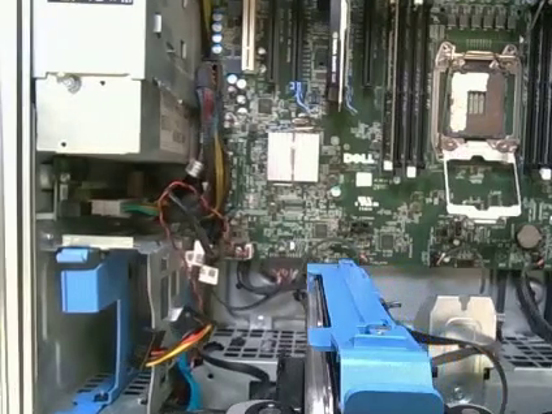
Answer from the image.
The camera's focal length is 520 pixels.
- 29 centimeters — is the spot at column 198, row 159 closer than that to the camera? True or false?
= False
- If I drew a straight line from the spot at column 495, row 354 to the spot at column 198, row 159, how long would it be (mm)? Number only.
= 287
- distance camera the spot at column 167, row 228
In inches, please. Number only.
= 14.5
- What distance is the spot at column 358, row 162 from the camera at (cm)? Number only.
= 45.0
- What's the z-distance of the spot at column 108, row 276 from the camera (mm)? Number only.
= 340
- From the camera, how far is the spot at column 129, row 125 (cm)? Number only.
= 31.2
